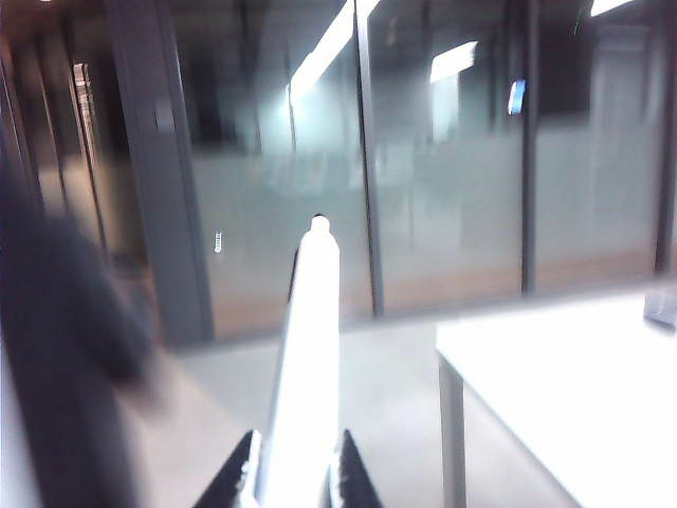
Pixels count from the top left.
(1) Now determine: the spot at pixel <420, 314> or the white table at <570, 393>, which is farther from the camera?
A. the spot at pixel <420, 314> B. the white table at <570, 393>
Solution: A. the spot at pixel <420, 314>
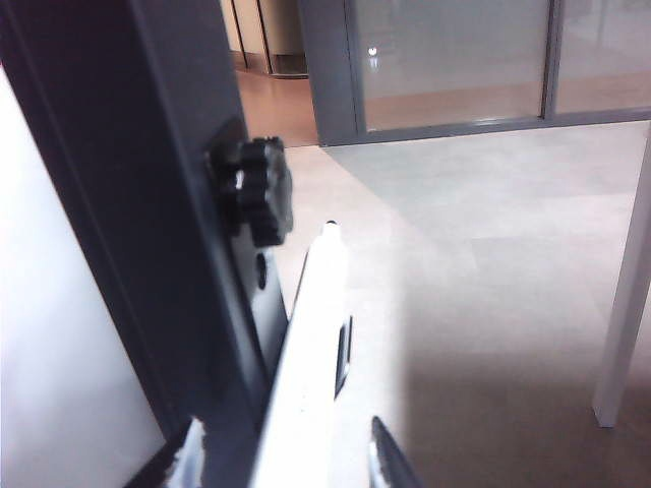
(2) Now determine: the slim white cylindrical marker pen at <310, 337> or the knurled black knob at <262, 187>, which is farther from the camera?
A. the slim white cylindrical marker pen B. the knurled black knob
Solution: A. the slim white cylindrical marker pen
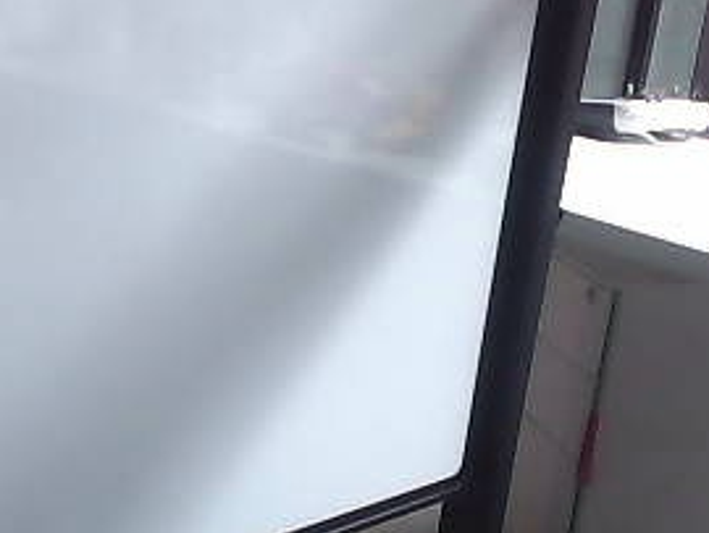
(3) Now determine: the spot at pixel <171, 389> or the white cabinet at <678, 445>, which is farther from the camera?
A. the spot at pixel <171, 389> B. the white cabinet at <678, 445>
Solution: B. the white cabinet at <678, 445>
